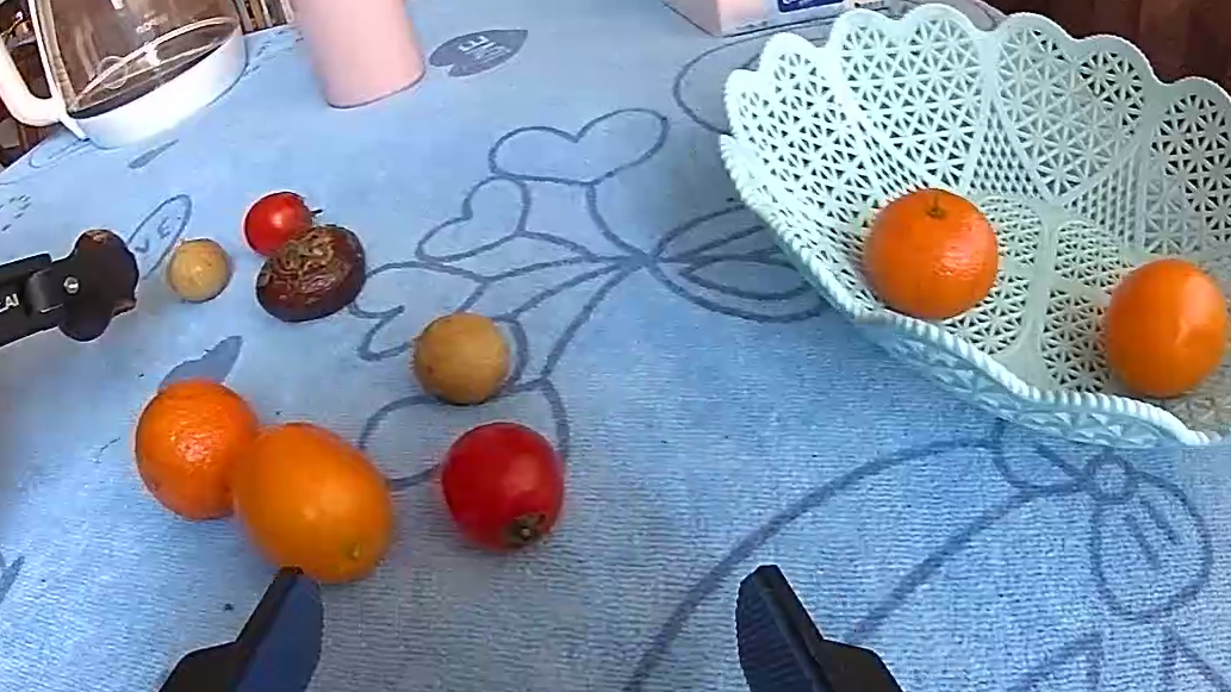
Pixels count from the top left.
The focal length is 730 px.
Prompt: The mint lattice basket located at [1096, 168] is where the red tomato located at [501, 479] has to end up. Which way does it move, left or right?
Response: Right

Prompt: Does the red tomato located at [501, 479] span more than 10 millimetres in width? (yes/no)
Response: Yes

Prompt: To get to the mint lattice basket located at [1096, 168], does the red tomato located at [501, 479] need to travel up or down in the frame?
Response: Up

